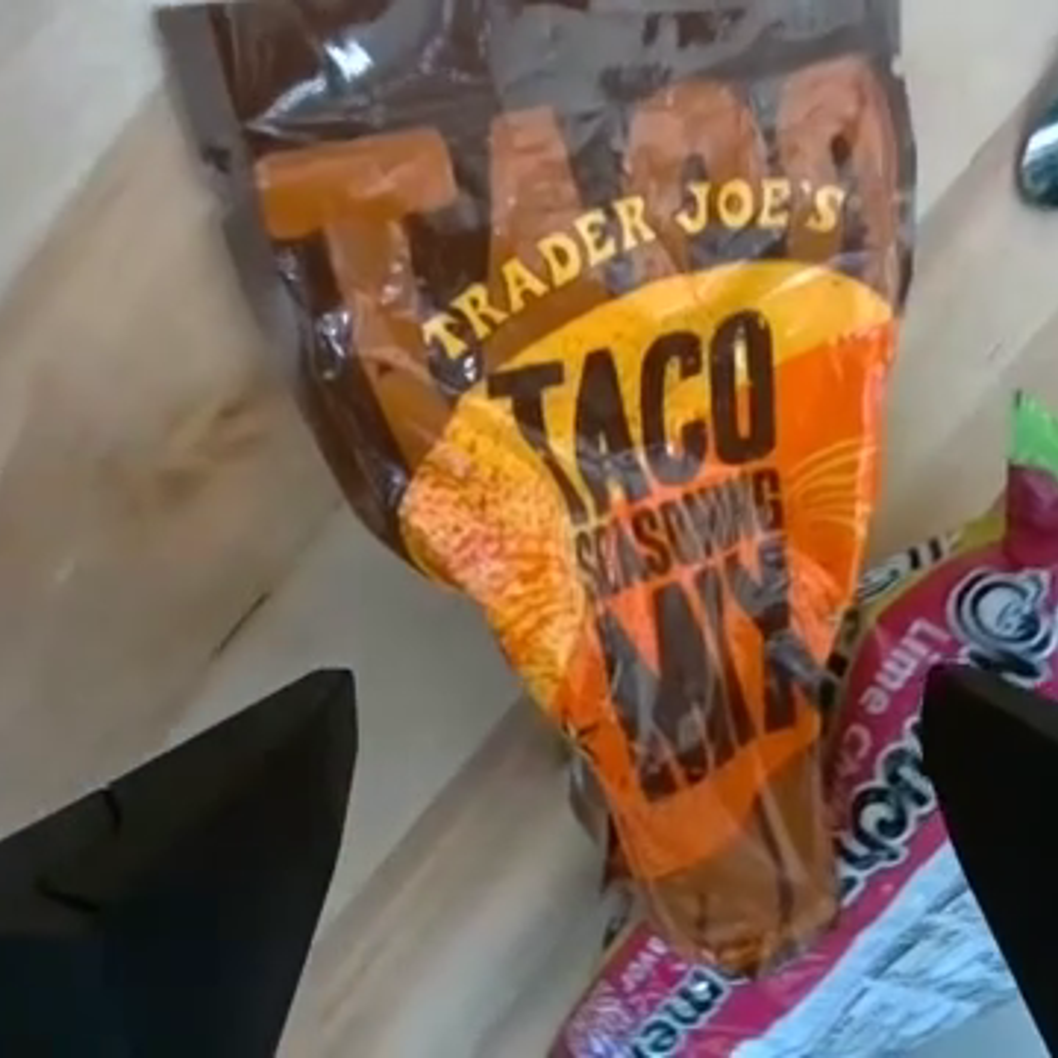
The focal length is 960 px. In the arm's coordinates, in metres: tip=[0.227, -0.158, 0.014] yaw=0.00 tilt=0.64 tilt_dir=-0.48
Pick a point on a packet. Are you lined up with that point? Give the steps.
Packet: at (568, 189)
Where the gripper would land, going straight down: (642, 704)
Offset right in the image ≈ 0.002 m
Offset up in the image ≈ 0.053 m
Image right, in the arm's axes = (cos(yaw), sin(yaw)) = (cos(0.00), sin(0.00)) = (1.000, 0.000)
Image up, in the arm's axes = (-sin(yaw), cos(yaw)) = (0.000, 1.000)
Move = offset right * image right + offset up * image up = 0.002 * (1.000, 0.000) + 0.053 * (0.000, 1.000) = (0.002, 0.053) m
Target = tip + move = (0.227, -0.158) + (0.002, 0.053) = (0.229, -0.105) m
Length of the move = sqrt(0.002^2 + 0.053^2) = 0.053 m
Lined up (within 0.02 m)? 0.053 >= 0.02, so no
